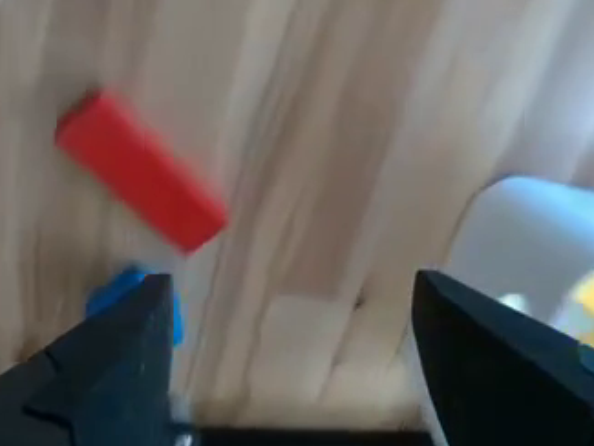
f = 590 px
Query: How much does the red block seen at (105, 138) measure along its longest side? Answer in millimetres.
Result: about 78 mm
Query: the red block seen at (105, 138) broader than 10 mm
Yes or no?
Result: yes
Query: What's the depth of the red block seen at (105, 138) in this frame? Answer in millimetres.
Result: about 227 mm
